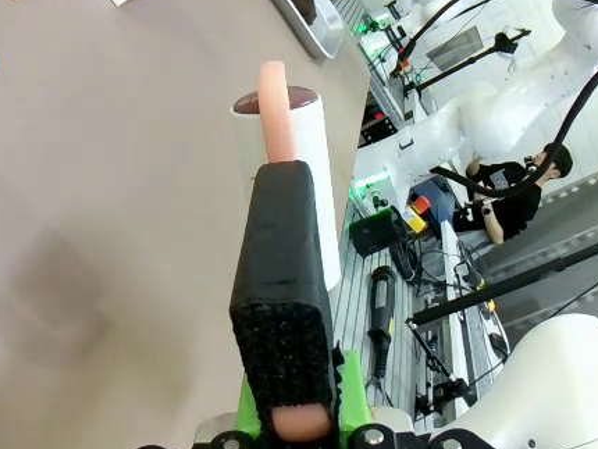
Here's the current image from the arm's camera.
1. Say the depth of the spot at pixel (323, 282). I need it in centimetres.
10.3 cm
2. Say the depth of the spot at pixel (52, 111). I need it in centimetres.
29.1 cm
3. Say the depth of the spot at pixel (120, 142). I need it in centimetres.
33.8 cm
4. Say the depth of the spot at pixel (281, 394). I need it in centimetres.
10.3 cm
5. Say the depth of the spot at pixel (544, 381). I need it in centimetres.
39.9 cm
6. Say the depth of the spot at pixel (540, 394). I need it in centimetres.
39.6 cm
